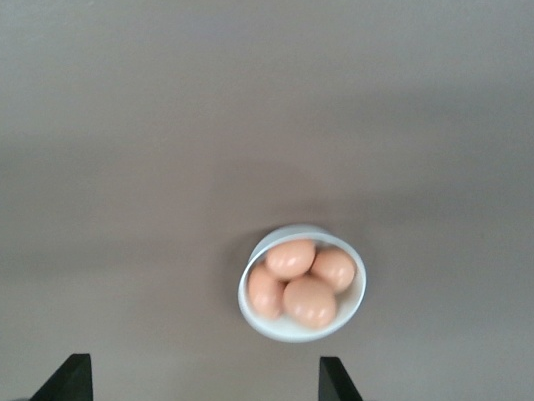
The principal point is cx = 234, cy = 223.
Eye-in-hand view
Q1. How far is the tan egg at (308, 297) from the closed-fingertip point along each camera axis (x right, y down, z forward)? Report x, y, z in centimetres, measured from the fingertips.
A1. (7.6, 0.6, 18.0)

